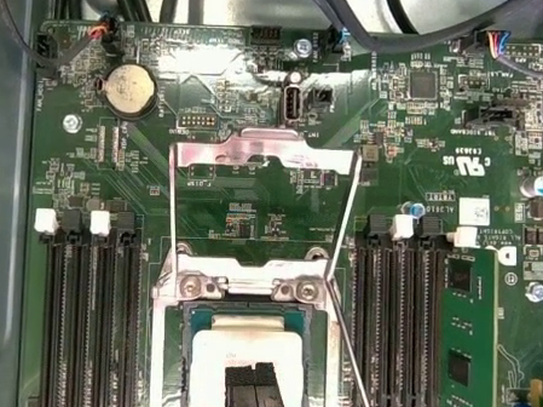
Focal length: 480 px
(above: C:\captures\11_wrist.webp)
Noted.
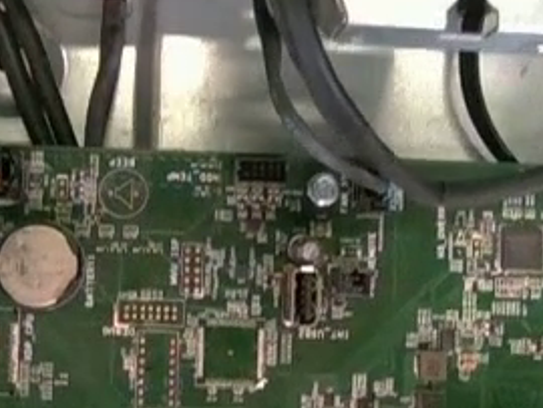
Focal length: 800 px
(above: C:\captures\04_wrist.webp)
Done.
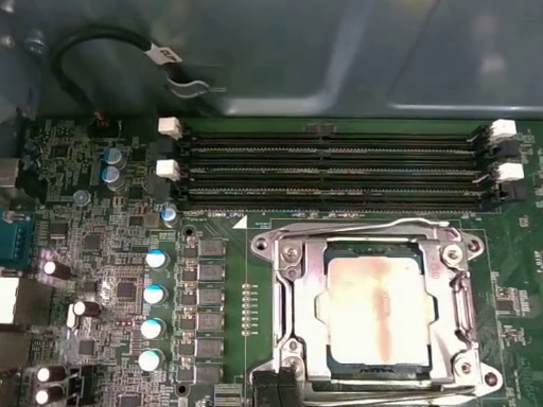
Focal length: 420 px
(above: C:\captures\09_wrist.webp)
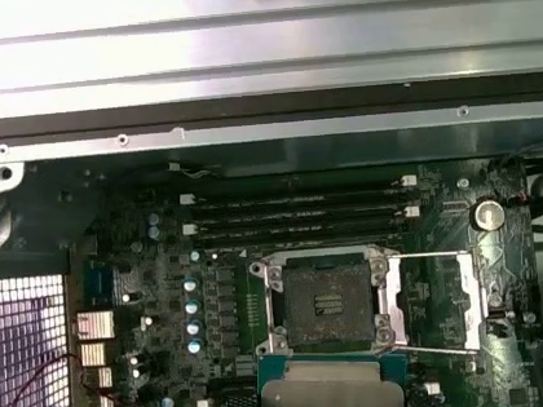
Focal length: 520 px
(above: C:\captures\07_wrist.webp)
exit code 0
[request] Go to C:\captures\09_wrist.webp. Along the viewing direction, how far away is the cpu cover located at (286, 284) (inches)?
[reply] 6.9 inches
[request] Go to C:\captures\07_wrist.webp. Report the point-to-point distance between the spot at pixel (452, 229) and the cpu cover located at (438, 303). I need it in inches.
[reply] 2.0 inches
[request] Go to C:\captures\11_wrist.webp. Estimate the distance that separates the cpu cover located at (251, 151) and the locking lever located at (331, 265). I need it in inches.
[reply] 2.7 inches
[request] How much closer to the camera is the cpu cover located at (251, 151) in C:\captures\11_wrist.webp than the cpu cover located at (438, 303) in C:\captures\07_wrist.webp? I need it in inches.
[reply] 7.4 inches
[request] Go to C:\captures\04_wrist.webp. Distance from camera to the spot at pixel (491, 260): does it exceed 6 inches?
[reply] Yes
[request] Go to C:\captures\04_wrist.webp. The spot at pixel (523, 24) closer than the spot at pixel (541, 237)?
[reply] Yes
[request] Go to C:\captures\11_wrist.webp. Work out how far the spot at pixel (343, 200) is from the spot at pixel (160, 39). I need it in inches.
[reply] 4.0 inches
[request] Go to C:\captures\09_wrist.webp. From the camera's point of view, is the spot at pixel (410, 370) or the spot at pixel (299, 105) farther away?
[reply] The spot at pixel (299, 105)
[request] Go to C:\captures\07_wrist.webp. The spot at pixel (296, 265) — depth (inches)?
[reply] 13.7 inches
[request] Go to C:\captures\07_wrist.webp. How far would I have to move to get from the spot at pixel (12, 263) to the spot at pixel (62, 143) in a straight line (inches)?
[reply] 3.6 inches
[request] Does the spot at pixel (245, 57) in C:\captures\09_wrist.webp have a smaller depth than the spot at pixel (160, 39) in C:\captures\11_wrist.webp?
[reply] Yes
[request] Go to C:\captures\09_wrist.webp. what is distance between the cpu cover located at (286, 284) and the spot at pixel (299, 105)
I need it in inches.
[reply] 3.3 inches
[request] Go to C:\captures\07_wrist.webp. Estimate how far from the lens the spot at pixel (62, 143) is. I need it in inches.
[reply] 8.4 inches
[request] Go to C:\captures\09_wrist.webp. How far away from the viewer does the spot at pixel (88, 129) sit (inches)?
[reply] 7.8 inches
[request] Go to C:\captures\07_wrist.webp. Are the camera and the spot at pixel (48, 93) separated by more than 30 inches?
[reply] No
